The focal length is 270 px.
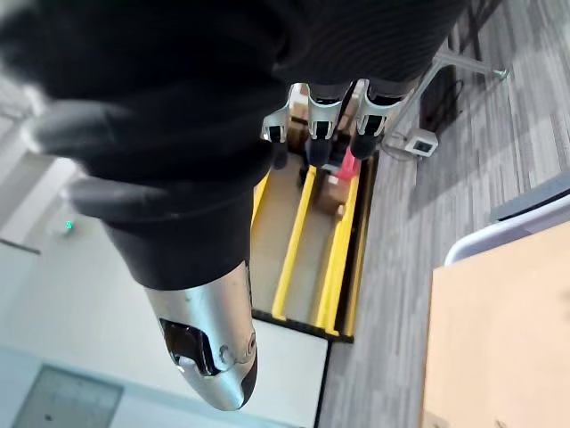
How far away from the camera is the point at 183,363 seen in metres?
0.10

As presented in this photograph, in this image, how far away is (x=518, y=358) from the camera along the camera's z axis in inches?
8.34

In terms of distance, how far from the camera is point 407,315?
132.0 cm

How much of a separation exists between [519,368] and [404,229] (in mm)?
1495

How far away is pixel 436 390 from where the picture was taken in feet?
0.95

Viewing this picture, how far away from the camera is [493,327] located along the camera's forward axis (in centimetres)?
24.7

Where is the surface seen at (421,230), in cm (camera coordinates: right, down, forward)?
(74.4, 3.6, 141.2)

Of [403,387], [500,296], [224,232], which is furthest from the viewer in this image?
[403,387]

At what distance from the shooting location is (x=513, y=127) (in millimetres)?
1000

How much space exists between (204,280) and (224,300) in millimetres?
13

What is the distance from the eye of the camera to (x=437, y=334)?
1.049 ft

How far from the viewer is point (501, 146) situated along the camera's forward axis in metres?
1.03

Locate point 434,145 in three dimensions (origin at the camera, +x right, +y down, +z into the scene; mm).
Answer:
(857, -427, 1498)

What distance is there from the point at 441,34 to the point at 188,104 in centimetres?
5.4

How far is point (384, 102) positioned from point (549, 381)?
22.5cm

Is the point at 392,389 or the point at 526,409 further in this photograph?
the point at 392,389

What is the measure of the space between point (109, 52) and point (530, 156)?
1.23m

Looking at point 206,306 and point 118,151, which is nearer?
point 118,151

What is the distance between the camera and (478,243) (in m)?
0.37

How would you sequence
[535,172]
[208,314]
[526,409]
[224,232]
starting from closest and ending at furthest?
[224,232] < [208,314] < [526,409] < [535,172]

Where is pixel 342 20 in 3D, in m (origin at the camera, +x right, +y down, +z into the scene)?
(0.011, -0.034, 0.045)

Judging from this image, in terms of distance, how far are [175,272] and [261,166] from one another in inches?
1.42

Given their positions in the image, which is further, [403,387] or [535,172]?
[403,387]
